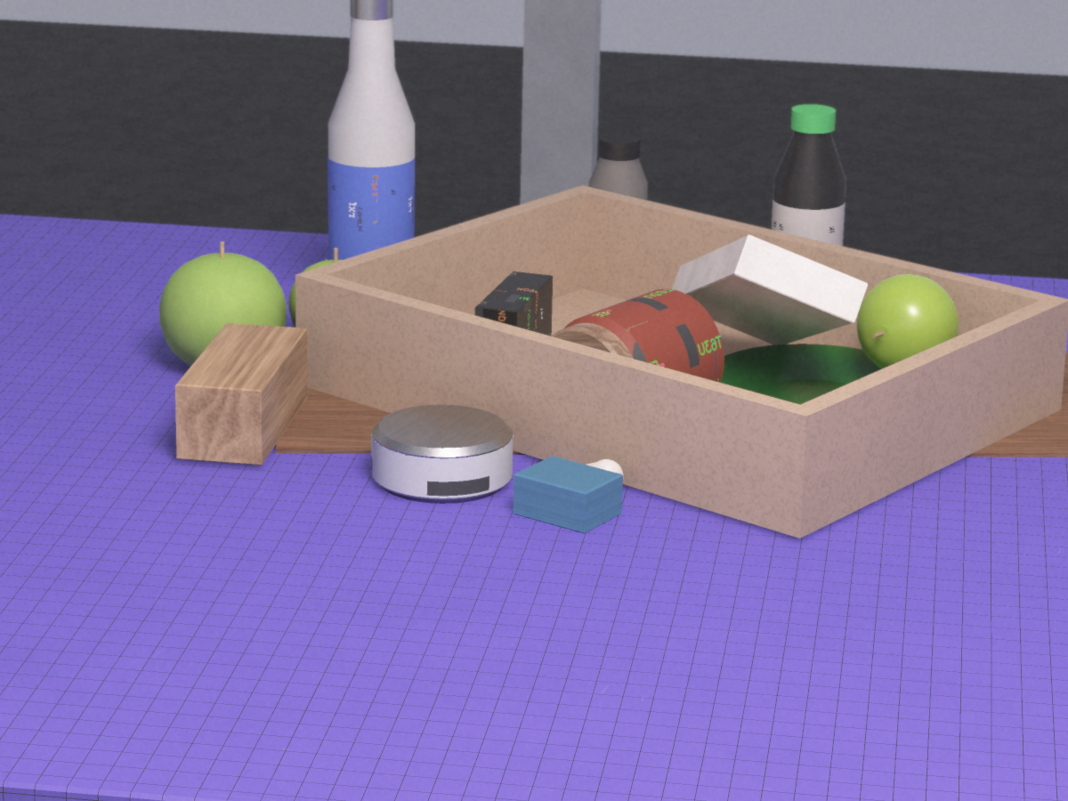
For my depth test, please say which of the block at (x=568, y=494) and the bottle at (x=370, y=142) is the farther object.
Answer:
the bottle
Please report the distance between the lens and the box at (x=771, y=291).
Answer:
about 1.86 m
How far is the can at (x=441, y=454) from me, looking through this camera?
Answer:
about 1.77 m
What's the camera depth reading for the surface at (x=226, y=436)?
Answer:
about 1.83 m
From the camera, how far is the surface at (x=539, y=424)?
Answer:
about 1.85 m
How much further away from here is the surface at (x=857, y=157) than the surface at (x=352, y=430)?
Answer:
about 3.83 m
